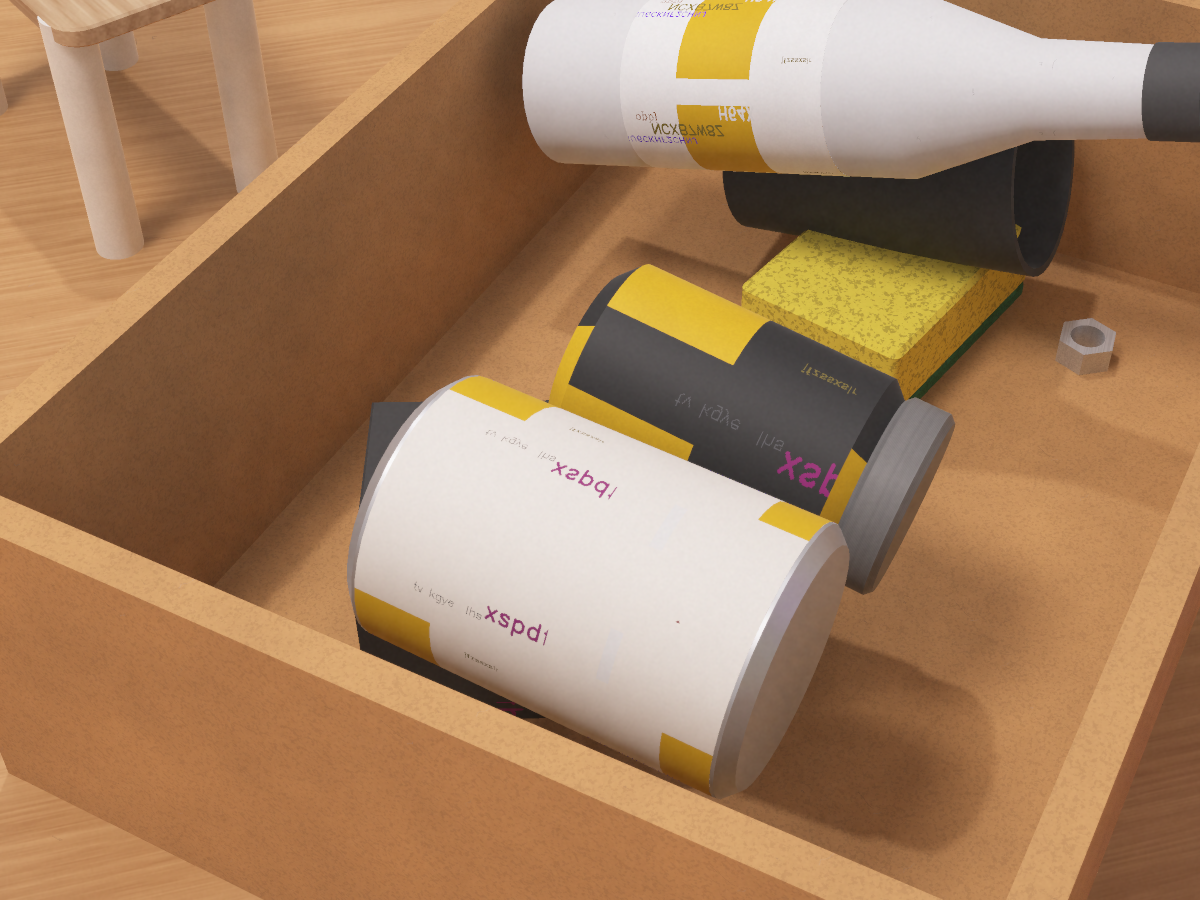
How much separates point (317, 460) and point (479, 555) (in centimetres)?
20.8

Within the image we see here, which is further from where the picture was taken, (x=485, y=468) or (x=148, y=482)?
(x=148, y=482)

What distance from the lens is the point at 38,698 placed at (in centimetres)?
49.5

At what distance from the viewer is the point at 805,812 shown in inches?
20.63

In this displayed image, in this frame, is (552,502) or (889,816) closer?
(552,502)

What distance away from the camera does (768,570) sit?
1.366ft

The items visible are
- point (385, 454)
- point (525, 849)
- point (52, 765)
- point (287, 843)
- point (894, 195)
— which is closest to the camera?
point (525, 849)

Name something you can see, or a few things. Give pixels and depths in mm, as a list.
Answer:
- nut [1085,346]: 673 mm
- bottle [833,86]: 577 mm

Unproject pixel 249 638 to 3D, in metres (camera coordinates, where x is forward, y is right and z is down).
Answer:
(0.421, -0.082, 0.044)

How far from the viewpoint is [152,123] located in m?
0.793

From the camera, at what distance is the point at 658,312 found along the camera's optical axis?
0.498m

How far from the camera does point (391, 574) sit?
0.441 meters

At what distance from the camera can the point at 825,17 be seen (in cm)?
58.4

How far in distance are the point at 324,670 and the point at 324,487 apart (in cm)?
21.5

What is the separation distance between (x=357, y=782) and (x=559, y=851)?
2.26 inches

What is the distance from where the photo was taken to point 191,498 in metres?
0.561

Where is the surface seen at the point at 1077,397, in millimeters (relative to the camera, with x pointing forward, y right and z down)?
(653, 174, -19)

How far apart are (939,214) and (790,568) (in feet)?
0.808
